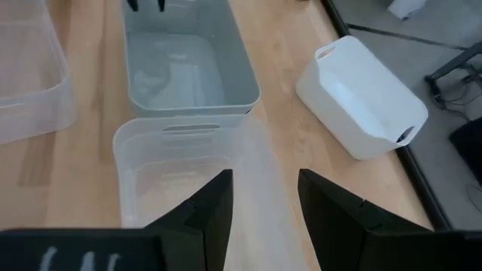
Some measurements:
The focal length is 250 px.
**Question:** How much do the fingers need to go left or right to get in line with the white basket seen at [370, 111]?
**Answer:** Should be 238 millimeters right.

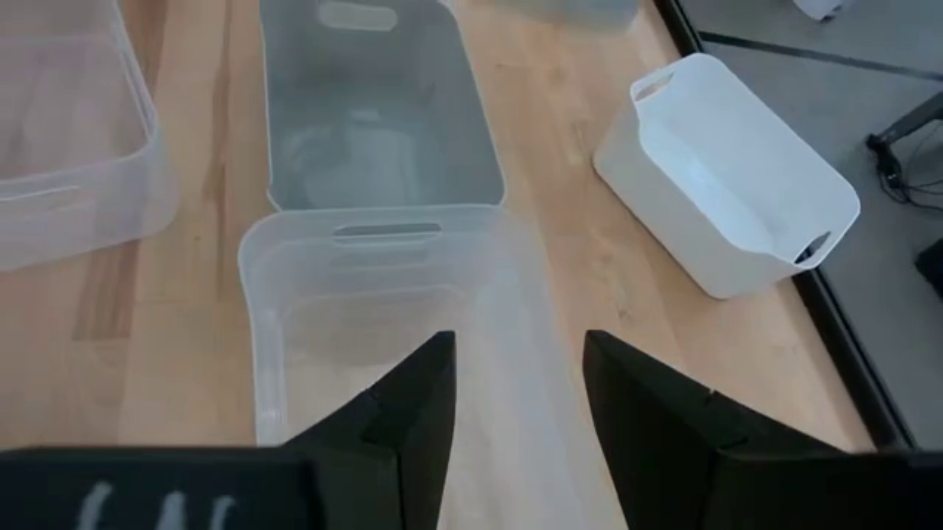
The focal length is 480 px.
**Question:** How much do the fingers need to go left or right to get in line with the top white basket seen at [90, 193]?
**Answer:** Should be 206 millimeters left.

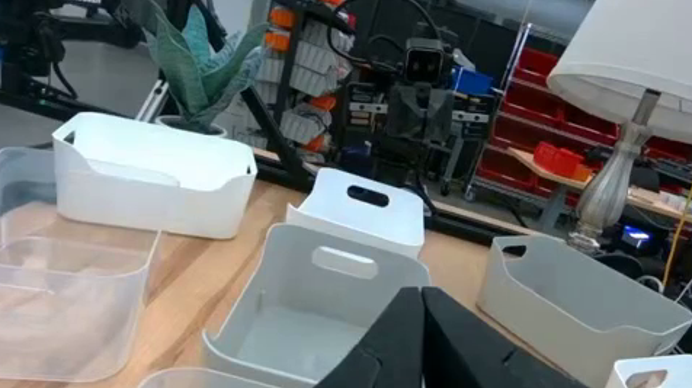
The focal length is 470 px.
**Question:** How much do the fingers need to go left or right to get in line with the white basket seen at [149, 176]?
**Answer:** Should be 234 millimeters left.

